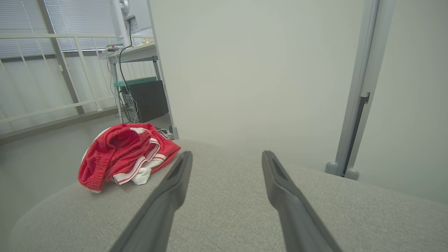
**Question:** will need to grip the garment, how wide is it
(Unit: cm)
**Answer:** I'd say 14.0 cm.

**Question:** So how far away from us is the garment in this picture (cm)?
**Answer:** 39.0 cm, roughly.

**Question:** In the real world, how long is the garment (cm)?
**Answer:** About 20.8 cm, I think.

